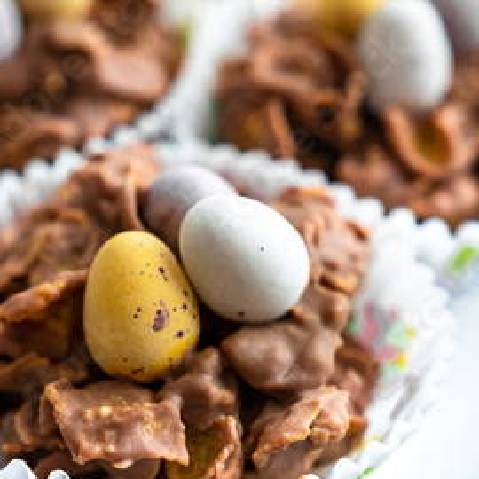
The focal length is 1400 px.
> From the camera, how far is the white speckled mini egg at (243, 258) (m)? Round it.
0.20 m
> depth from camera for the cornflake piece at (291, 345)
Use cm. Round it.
21 cm
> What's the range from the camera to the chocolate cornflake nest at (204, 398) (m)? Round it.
0.20 m
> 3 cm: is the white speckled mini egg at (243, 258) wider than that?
nope
